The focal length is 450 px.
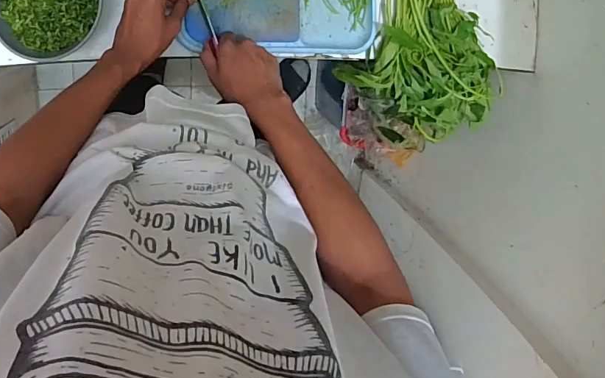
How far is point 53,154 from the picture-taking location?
0.381m

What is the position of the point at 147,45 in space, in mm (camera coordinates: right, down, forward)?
(-181, -174, 502)

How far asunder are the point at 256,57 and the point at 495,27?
502 mm

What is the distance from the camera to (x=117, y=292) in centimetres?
23.9

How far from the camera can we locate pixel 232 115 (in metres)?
0.498

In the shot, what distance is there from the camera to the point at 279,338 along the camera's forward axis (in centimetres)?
28.2

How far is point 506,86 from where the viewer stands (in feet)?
2.944

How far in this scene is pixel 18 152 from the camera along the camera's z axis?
13.59 inches

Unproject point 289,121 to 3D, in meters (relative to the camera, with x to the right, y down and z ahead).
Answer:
(-0.014, -0.077, 0.521)

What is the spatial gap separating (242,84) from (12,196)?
311mm

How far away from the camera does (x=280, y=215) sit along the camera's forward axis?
1.424 feet

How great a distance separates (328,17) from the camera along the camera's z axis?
66.6 cm

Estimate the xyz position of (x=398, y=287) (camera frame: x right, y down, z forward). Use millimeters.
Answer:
(95, 92, 422)

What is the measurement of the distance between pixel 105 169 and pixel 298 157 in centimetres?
21.4

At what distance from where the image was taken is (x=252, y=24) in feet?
2.020

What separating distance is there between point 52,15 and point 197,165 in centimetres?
34.0
